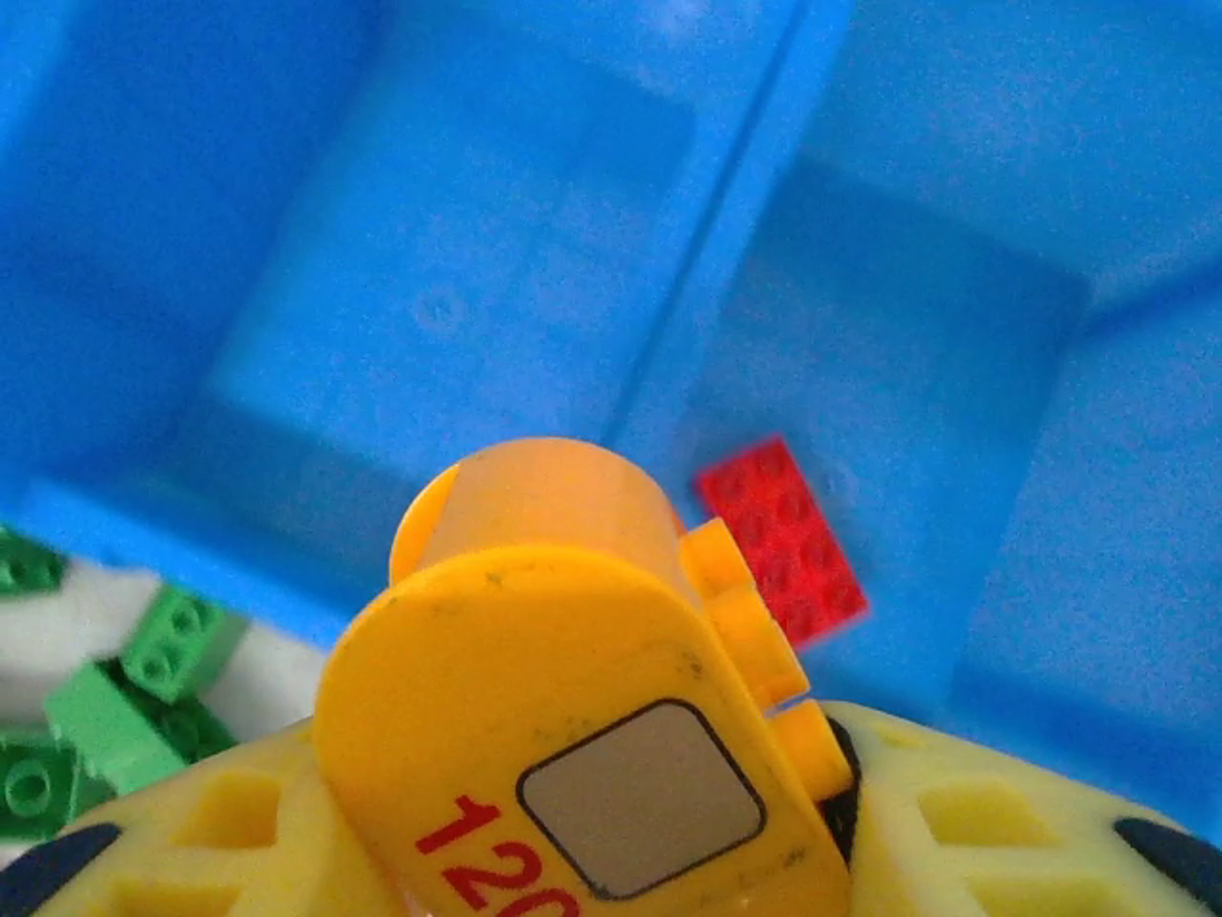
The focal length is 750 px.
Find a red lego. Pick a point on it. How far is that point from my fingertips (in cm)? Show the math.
Where the fingertips would meet: at (614, 744), depth: about 9.3 cm
Red lego: at (757, 488), depth: about 24.4 cm
Ahead = object depth - fingertip depth = 24.4 - 9.3 = 15.1 cm
Right of the fingertips: about 4.9 cm
Down from the fingertips: about -2.6 cm
Distance = sqrt(ahead^2 + right^2 + down^2) = sqrt(15.1^2 + 4.9^2 + (-2.6)^2) = 16.1 cm
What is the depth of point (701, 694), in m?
0.065
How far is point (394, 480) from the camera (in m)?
0.258
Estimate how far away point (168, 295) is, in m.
0.224
